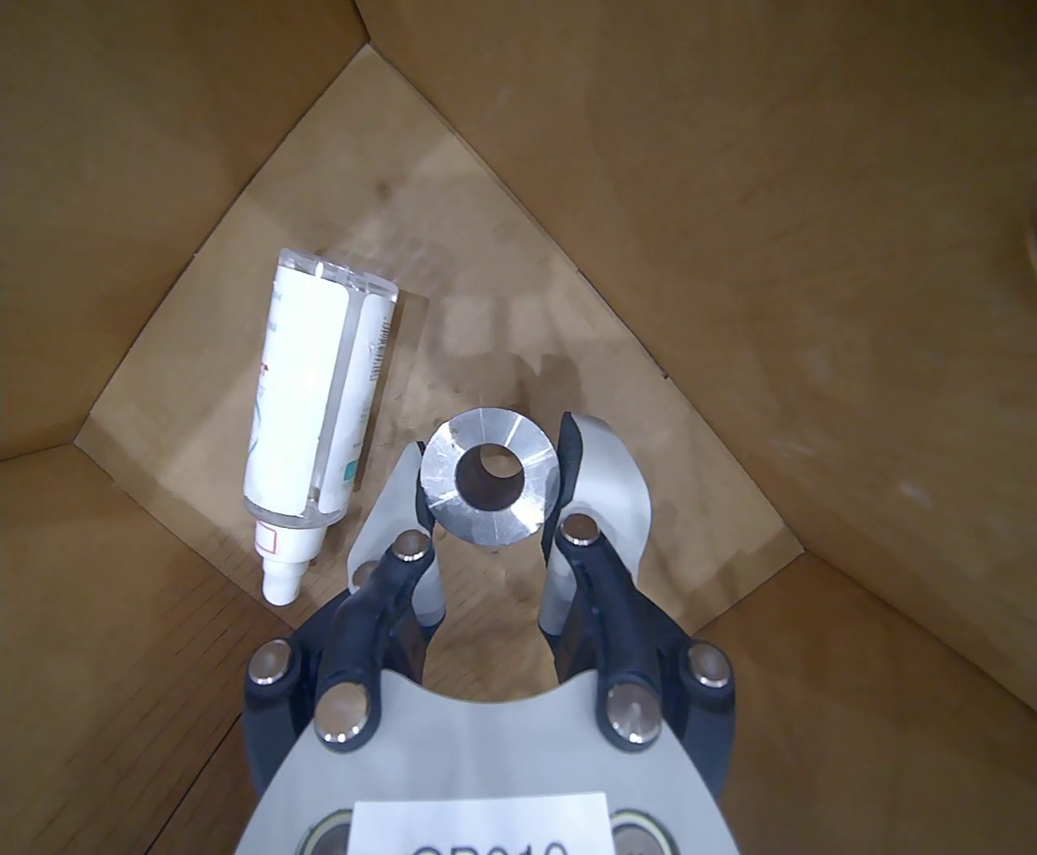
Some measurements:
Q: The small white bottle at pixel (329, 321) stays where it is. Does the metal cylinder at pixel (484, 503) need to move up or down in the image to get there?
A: up
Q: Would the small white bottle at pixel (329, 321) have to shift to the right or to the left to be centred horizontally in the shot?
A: right
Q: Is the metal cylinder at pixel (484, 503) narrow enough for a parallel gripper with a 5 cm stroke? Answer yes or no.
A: yes
